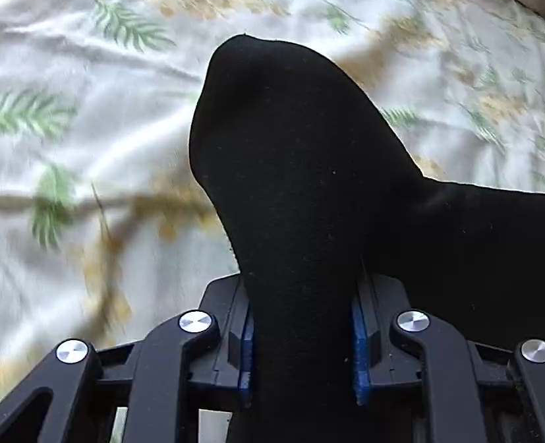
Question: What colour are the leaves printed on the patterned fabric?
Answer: Green

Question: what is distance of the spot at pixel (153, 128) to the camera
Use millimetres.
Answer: 178

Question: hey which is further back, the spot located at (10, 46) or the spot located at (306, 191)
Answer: spot located at (10, 46)

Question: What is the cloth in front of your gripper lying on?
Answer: A pale fabric with a leafy print

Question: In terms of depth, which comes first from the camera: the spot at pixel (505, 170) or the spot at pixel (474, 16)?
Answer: spot at pixel (505, 170)

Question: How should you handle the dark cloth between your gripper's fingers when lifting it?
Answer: Pinch it firmly and lift it slowly so that it doesn't slip out or drag the fabric underneath.

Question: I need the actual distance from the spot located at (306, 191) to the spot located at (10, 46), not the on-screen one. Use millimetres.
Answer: 173

